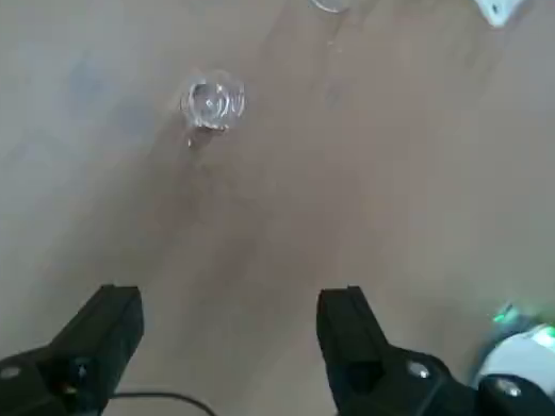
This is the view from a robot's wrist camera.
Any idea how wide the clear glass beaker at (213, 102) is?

About 66 mm

